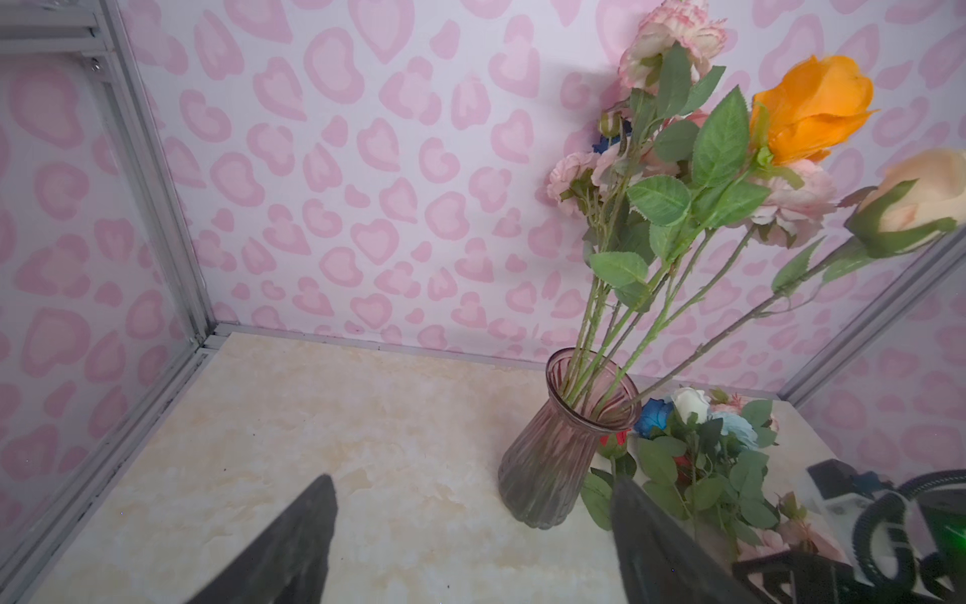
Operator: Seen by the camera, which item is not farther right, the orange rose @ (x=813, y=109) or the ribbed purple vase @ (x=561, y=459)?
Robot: the ribbed purple vase
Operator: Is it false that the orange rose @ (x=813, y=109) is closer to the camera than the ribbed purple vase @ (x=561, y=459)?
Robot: no
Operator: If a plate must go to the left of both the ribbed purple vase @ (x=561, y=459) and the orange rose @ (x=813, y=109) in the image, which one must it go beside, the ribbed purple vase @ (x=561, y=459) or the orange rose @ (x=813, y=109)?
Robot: the ribbed purple vase
